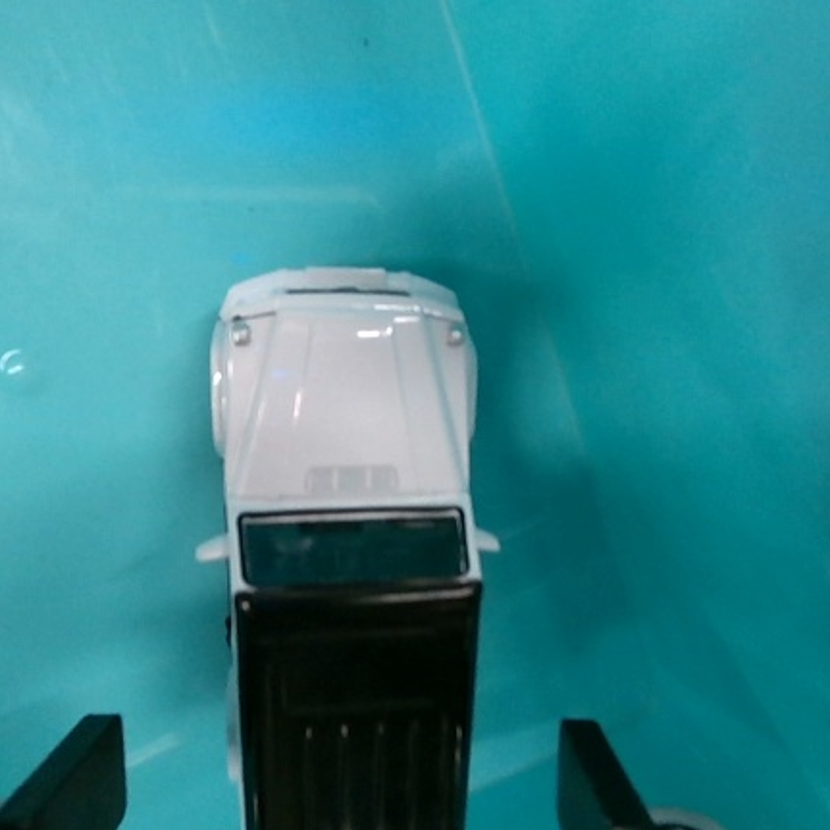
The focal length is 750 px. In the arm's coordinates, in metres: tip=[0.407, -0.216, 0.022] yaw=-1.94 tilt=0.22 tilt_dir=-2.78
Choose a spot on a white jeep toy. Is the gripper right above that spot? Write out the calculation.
White jeep toy: at (349, 601)
Going straight down, the gripper lands at: (348, 736)
Error right in the image ≈ -0.002 m
Error up in the image ≈ 0.046 m
Image right, in the arm's axes = (cos(yaw), sin(yaw)) = (cos(-1.94), sin(-1.94)) = (-0.361, -0.933)
Image up, in the arm's axes = (-sin(yaw), cos(yaw)) = (0.933, -0.361)
Move = error right × image right + error up × image up = -0.002 × (-0.361, -0.933) + 0.046 × (0.933, -0.361) = (0.044, -0.015) m
Target = tip + move = (0.407, -0.216) + (0.044, -0.015) = (0.451, -0.231) m
Distance to move = √(0.044² + (-0.015)²) = 0.046 m
Lined up (within 0.02 m)? 0.046 ≥ 0.02, so no
